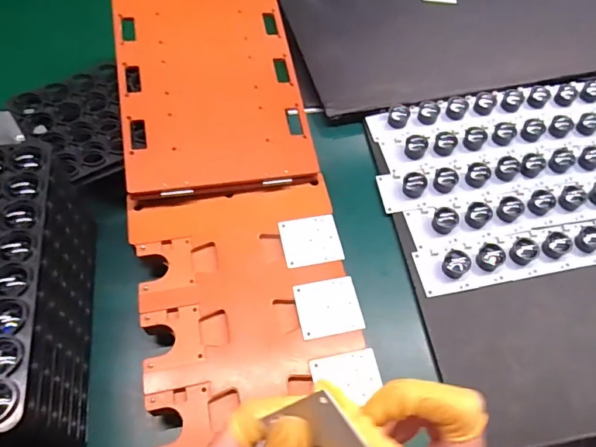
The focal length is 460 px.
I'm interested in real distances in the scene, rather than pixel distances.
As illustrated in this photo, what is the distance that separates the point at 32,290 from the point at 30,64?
62.4 cm

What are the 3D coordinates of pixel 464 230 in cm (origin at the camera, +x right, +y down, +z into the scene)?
(15.5, 0.7, 42.8)

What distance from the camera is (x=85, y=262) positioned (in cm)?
38.7

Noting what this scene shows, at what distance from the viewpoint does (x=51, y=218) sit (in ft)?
1.088

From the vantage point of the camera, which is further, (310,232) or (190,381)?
(310,232)

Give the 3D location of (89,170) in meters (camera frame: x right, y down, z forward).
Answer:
(-0.171, -0.043, 0.388)

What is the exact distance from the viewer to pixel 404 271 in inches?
16.14

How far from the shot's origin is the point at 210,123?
0.418m

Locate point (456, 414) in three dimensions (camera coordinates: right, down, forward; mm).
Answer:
(71, 85, 203)

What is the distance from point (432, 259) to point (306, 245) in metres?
0.117

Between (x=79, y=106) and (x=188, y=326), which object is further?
(x=79, y=106)

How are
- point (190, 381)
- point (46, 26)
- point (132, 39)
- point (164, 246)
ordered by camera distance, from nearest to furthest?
point (190, 381)
point (164, 246)
point (132, 39)
point (46, 26)

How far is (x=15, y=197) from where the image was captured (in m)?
0.312

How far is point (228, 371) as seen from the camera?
32.8cm

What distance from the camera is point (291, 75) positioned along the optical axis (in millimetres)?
453

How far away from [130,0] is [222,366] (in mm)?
360

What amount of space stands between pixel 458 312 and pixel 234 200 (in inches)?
8.47

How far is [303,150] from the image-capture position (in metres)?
0.416

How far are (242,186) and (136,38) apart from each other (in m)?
0.180

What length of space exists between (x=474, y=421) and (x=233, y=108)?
1.075ft

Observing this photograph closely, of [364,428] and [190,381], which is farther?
[190,381]

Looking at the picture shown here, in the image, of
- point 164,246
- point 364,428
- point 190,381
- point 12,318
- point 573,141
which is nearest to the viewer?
point 364,428

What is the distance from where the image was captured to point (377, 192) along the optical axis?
45.1cm
